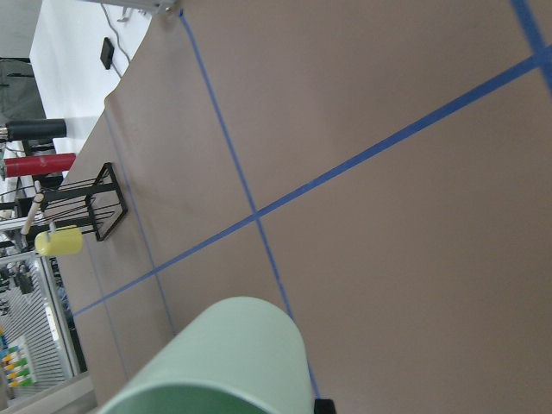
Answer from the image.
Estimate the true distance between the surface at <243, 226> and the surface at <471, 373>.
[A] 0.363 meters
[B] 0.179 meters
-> A
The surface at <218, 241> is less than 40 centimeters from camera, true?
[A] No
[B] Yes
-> A
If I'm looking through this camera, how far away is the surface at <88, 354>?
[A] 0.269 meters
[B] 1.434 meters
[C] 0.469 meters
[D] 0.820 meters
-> B
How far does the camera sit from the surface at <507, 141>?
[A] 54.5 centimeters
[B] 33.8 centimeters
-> B
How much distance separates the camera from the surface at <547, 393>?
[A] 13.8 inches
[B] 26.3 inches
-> A
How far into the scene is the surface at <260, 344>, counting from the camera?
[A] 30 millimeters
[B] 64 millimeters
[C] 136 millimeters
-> C
